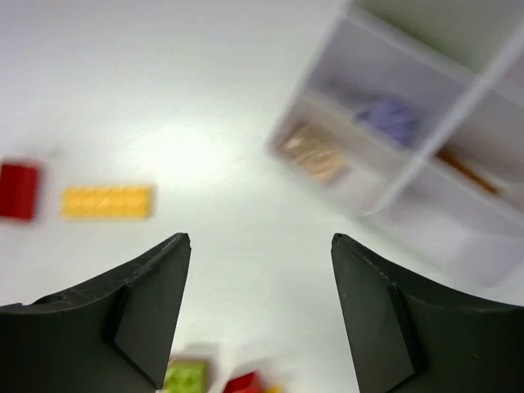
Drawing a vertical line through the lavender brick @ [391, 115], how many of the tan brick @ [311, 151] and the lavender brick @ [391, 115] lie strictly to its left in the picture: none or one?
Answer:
One.
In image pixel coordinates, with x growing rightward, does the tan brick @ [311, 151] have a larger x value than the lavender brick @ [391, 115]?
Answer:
No.
